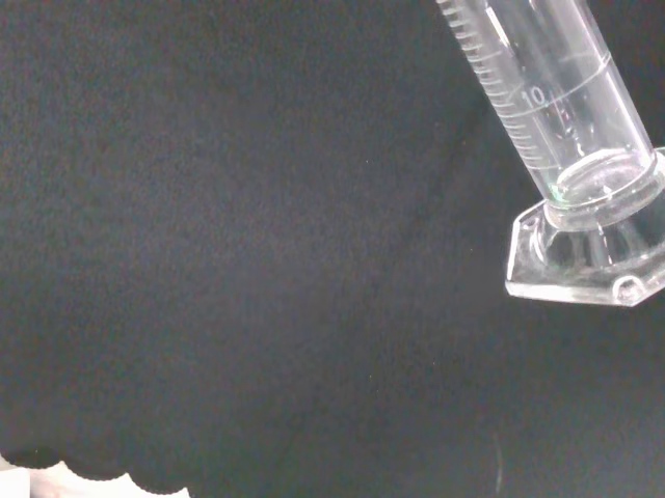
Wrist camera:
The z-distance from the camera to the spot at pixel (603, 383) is 0.413 m.
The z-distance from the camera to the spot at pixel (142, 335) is 0.344 m.
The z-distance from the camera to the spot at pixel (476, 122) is 0.325 m.
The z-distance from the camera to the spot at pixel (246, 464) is 0.391 m.
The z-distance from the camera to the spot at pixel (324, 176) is 0.324 m.
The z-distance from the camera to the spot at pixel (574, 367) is 0.404 m.
